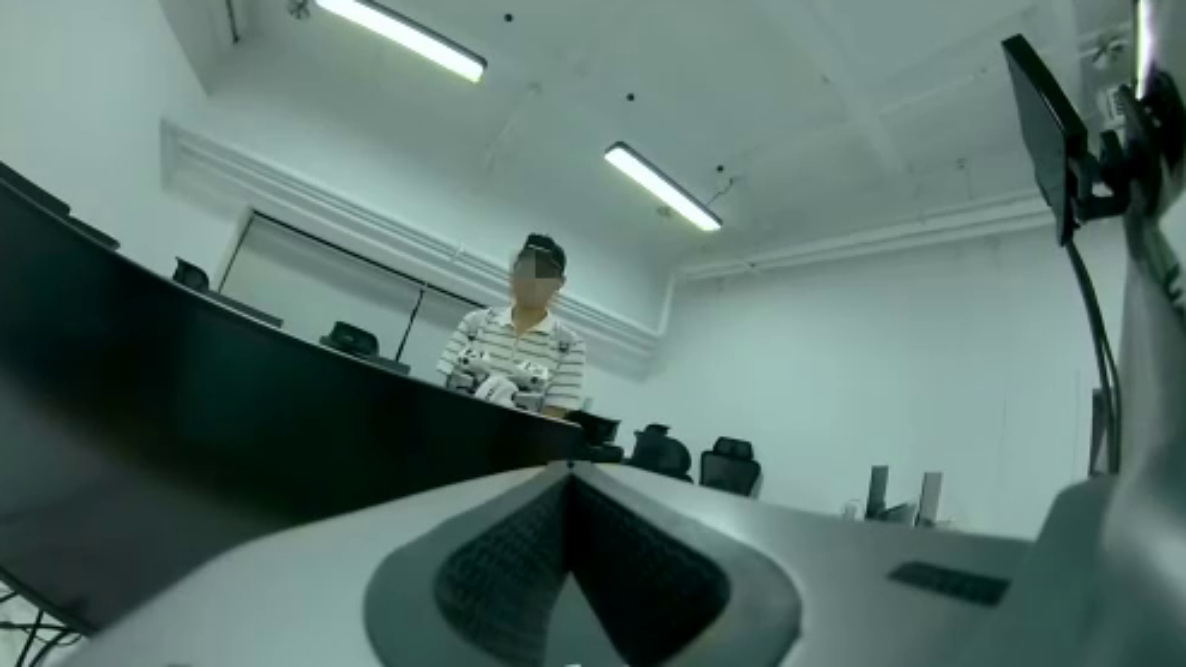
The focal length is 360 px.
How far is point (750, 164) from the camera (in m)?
2.846
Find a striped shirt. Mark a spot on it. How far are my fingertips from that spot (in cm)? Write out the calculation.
Where the fingertips would meet: at (588, 451), depth: about 11.0 cm
Striped shirt: at (548, 344), depth: about 123.1 cm
Ahead = object depth - fingertip depth = 123.1 - 11.0 = 112.1 cm
Right of the fingertips: about -5.9 cm
Down from the fingertips: about 15.1 cm
Straight-line distance = sqrt(ahead^2 + right^2 + down^2) = sqrt(112.1^2 + (-5.9)^2 + 15.1^2) = 113.3 cm
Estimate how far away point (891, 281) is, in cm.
238.5
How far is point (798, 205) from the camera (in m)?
3.074
